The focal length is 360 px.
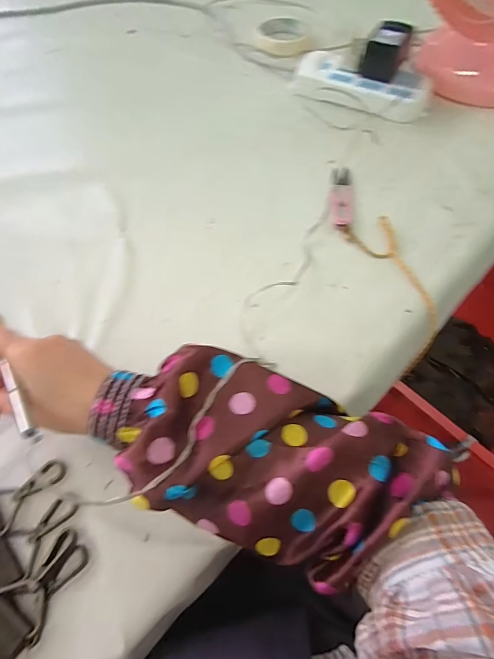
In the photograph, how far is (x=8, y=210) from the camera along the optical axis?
468 millimetres

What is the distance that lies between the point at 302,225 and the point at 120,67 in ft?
1.504

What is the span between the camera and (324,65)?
522 millimetres

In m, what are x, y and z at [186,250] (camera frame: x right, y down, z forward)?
(-0.068, -0.089, 0.404)

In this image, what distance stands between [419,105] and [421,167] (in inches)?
4.05

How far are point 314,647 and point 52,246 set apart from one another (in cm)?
46.6

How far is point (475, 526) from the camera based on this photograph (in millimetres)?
224

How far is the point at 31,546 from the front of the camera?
0.283 metres

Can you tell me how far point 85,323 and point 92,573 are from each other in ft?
0.733

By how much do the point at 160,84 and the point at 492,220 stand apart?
52.4cm

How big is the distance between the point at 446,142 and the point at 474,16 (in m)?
0.149

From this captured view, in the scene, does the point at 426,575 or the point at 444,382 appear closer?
the point at 426,575

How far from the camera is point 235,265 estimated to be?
0.395m

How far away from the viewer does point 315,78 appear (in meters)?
0.514

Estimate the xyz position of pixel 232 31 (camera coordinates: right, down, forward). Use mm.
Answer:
(-25, -504, 610)

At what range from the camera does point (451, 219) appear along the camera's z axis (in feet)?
1.341

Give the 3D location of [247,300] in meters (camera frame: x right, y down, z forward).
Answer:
(0.001, -0.029, 0.359)

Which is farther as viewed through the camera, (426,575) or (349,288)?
(349,288)

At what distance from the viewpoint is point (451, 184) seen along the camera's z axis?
0.436 metres

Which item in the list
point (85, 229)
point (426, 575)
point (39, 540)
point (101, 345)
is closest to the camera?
point (426, 575)

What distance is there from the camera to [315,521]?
24.3 cm

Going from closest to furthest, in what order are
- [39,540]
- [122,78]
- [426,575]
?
1. [426,575]
2. [39,540]
3. [122,78]

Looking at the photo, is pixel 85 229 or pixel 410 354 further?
pixel 85 229
